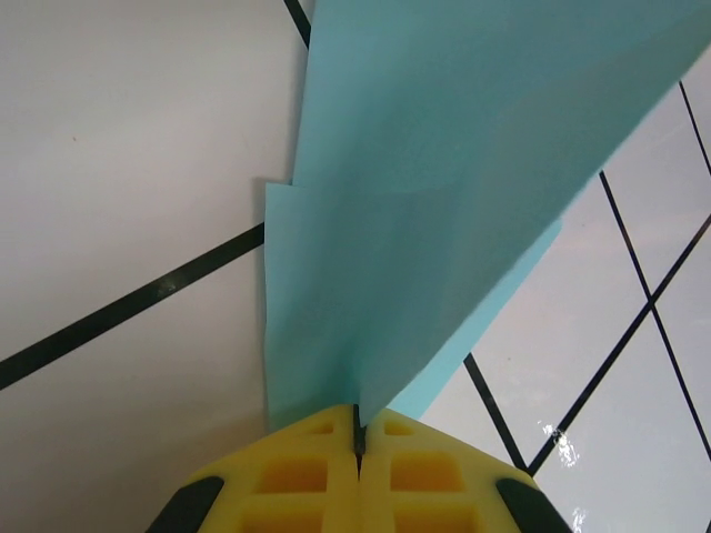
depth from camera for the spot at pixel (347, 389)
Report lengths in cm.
9.9 centimeters
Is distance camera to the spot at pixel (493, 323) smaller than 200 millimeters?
yes
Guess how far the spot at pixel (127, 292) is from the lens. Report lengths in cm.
8.0 centimeters
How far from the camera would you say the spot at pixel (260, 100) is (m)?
0.097 meters
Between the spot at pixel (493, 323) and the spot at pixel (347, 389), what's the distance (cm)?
5.4 centimeters
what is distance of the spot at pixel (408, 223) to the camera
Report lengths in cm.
10.9 centimeters
